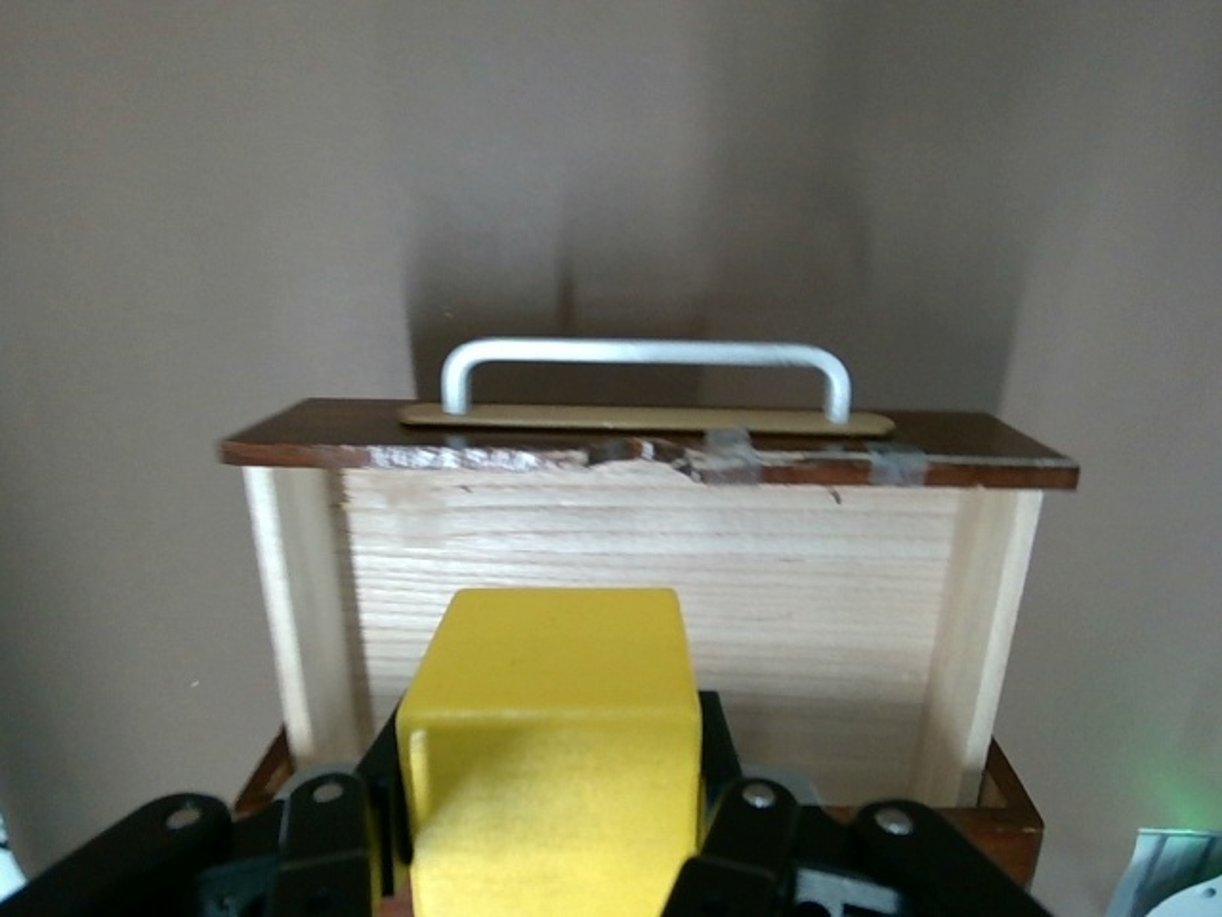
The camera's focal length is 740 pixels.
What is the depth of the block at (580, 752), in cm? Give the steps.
Real size ≈ 4.8 cm
Endpoints: (401, 752), (699, 752)
Size in pixels = 699 − 401 = 298 px
Depth = focal length × real size / size in pixels = 740 × 4.8 / 298 = 11.9 cm
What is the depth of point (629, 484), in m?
0.349
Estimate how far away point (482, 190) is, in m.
0.411
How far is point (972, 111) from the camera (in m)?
0.385
